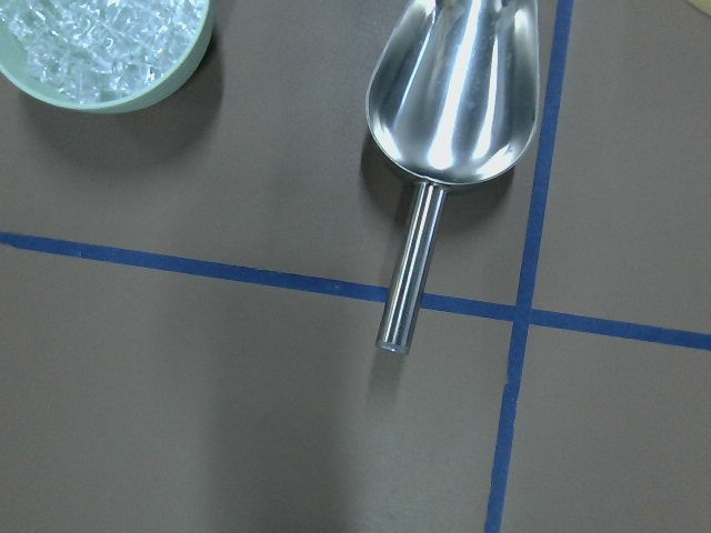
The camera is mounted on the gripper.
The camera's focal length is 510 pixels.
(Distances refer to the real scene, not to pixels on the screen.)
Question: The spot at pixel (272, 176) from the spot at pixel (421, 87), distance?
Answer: 10.9 cm

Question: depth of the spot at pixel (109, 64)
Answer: 31.6 cm

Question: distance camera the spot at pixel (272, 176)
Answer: 33.4 cm

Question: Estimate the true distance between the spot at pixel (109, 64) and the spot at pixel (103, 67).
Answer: 0.4 cm

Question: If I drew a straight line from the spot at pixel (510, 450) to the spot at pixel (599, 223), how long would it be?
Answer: 15.4 cm

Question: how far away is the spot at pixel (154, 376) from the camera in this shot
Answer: 33.3 cm

